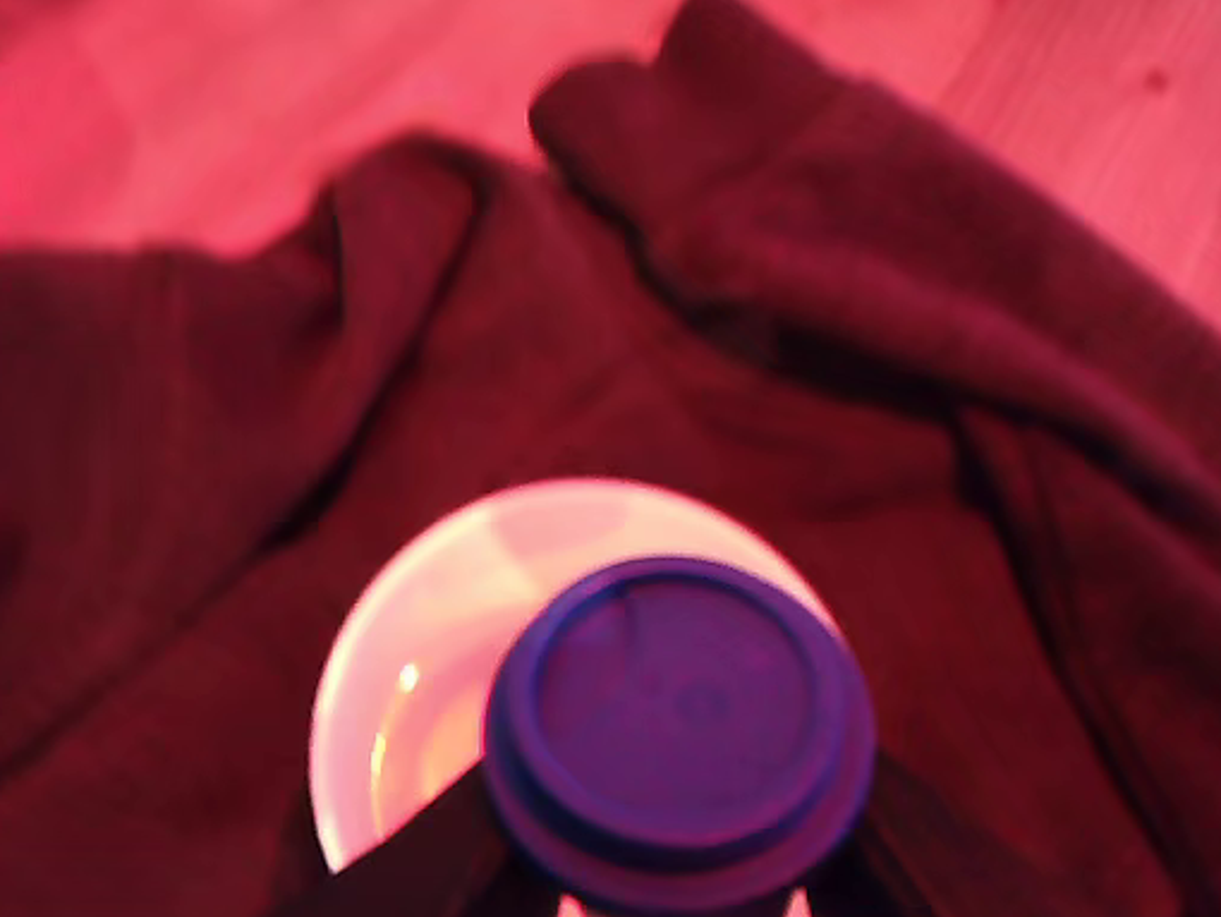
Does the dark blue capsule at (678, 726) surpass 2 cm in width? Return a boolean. true
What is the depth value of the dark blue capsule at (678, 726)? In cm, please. Around 8.9 cm.
